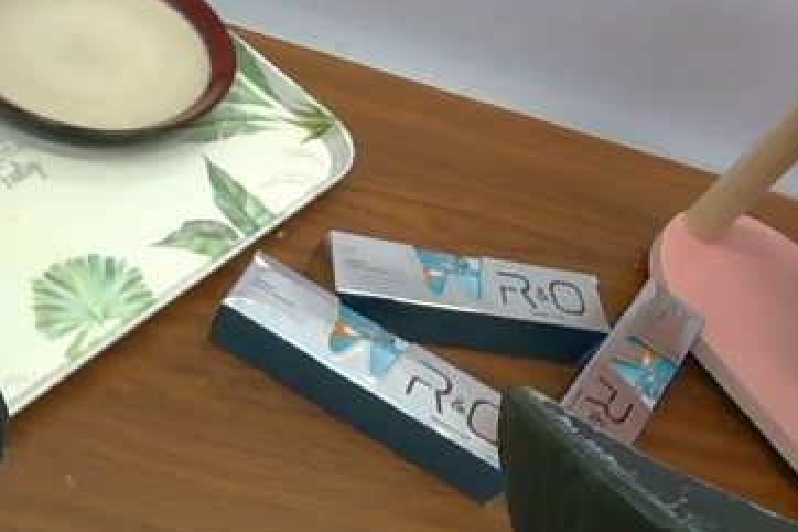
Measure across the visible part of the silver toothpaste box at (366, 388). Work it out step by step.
Actual span: about 5.5 cm
Endpoints: (347, 421), (396, 338)
Span in the image = sqrt((396 - 347)^2 + (421 - 338)^2) = 96 px
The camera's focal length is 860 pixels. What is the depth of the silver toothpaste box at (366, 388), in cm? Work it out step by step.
Distance from the camera = focal length * actual span / span in the image = 860 * 5.5 / 96 = 49.3 cm
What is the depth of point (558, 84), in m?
0.753
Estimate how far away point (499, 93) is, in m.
0.746
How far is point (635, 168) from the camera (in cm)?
74.1
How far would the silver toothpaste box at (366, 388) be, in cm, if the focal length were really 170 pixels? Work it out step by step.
Distance from the camera = focal length * actual span / span in the image = 170 * 5.5 / 96 = 9.7 cm
